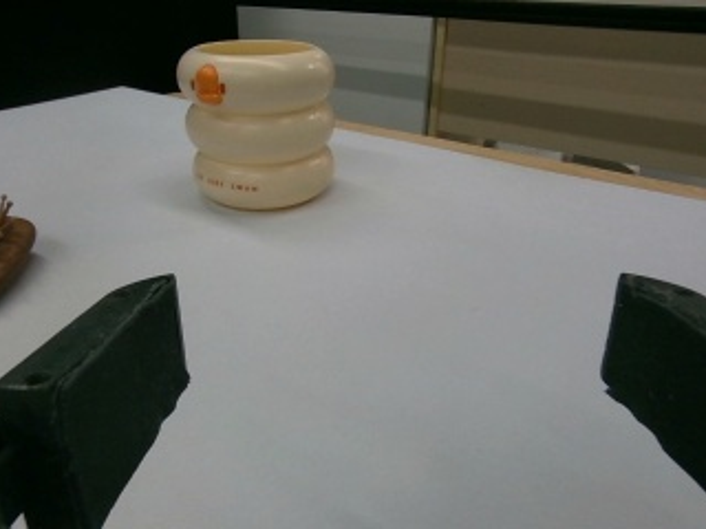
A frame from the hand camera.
### From where this photo was taken, how far away is the spot at 499,192 in millimetres? Tell me briefly.
Roughly 362 mm from the viewpoint.

### From where this photo was taken, how far away is the spot at 170,217 in millimetres? Tell me briefly.
Roughly 320 mm from the viewpoint.

### From where this photo was taken, how far away is the spot at 142,232 in millimetres? Tell me briefly.
Roughly 302 mm from the viewpoint.

### From where this photo was taken, how far away is the spot at 473,195 in millimetres? Tell me briefly.
Roughly 359 mm from the viewpoint.

